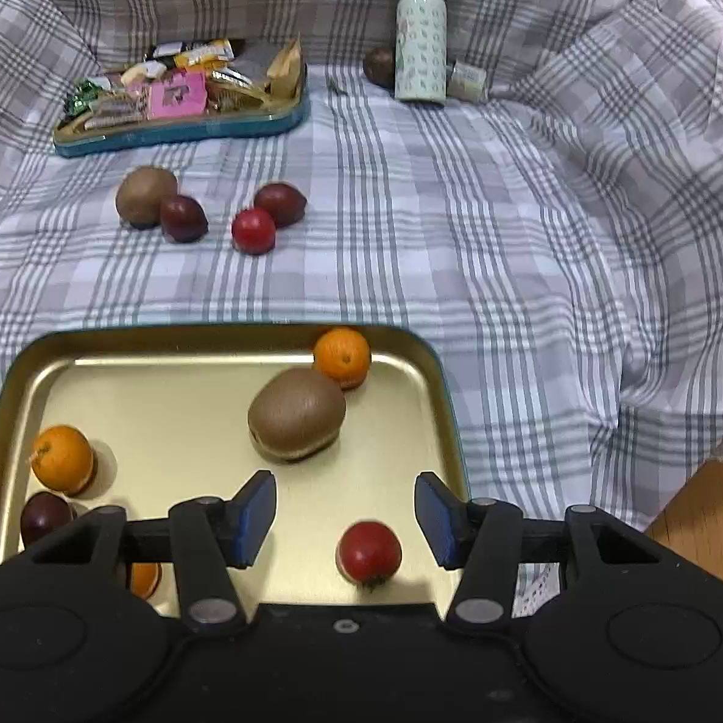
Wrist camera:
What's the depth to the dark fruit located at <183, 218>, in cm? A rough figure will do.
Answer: ~33 cm
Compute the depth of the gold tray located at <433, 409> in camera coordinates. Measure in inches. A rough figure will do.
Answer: ~12 in
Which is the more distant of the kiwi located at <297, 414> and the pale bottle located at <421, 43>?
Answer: The pale bottle
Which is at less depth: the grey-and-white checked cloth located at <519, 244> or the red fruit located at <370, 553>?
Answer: The red fruit
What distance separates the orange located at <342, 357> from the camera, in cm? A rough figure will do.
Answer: ~30 cm
